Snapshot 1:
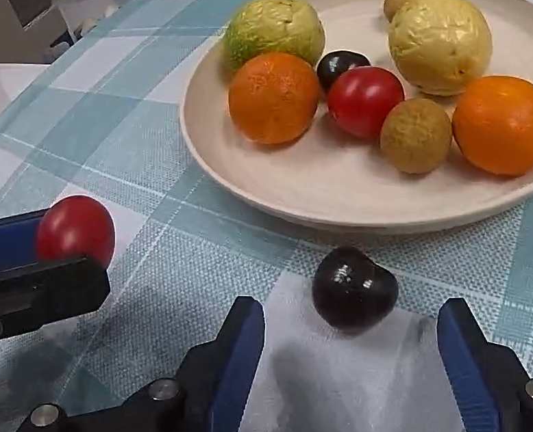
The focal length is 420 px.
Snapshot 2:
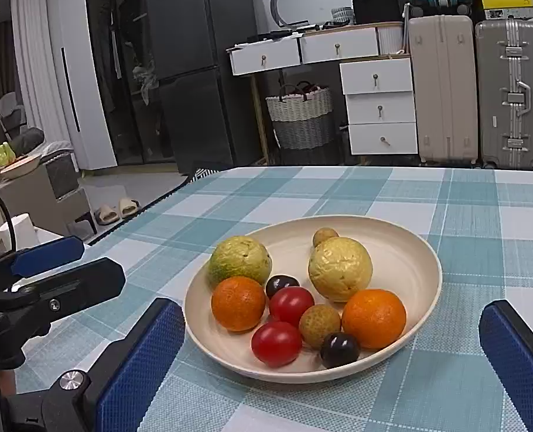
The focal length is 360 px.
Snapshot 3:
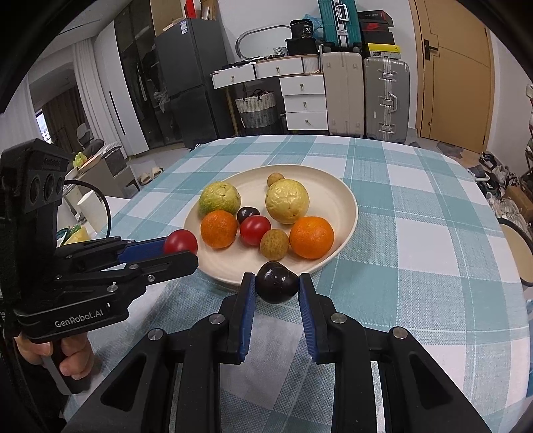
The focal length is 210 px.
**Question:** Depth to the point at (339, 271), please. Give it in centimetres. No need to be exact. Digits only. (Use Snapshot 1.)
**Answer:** 12

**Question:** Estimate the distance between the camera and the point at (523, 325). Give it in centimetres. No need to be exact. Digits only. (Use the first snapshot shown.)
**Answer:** 11

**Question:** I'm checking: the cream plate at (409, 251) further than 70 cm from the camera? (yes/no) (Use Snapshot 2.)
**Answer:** no

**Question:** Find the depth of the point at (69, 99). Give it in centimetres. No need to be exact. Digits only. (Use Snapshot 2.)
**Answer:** 285

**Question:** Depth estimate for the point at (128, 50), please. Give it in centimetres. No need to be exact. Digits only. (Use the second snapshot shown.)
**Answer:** 227

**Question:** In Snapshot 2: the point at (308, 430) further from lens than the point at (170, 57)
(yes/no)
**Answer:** no

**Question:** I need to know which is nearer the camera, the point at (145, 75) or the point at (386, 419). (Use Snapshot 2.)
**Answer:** point at (386, 419)

